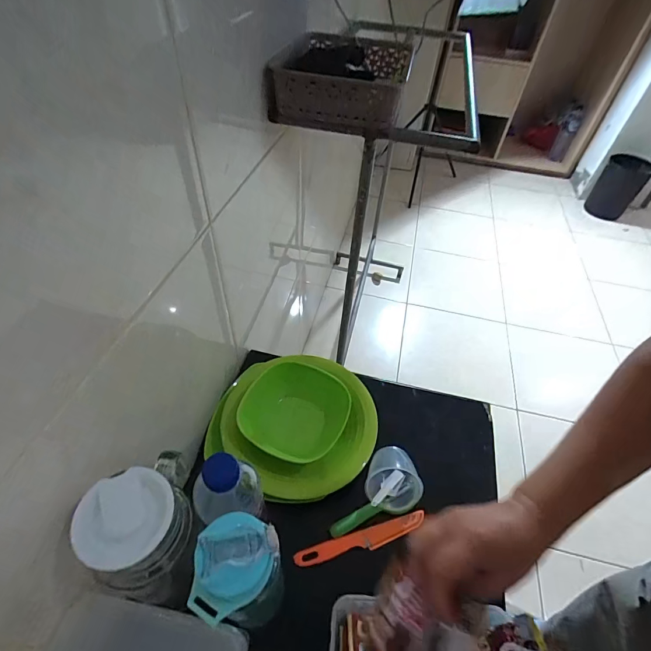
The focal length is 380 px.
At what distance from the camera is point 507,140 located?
2.132 meters

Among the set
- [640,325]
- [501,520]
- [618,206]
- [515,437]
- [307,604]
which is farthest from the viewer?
[618,206]

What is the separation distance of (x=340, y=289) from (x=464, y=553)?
4.229 ft

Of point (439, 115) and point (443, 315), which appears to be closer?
point (443, 315)

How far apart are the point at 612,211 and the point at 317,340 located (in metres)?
1.676

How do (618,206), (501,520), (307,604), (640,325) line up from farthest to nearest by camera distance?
(618,206) → (640,325) → (307,604) → (501,520)

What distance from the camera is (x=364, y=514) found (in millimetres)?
504

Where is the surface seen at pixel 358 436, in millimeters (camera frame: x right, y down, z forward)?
(50, 167, 565)

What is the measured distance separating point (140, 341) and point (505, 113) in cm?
212.1

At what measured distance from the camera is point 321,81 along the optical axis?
0.491m

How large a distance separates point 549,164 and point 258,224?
166.7 centimetres

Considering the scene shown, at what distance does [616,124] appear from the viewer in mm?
1764

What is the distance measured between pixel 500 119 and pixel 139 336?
212.1 centimetres

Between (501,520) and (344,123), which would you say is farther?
(344,123)

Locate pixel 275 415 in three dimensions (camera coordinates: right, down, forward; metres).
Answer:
(-0.076, 0.135, 0.564)

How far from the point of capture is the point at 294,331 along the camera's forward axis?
1651mm

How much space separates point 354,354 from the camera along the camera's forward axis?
4.747 ft

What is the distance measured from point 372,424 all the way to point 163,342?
441 millimetres

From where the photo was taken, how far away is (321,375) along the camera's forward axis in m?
0.594

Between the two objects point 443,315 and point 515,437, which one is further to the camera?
point 443,315

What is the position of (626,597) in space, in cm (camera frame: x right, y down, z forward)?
(45.9, 41.5, 57.3)

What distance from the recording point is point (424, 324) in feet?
4.892

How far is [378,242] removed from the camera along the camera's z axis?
1.632m
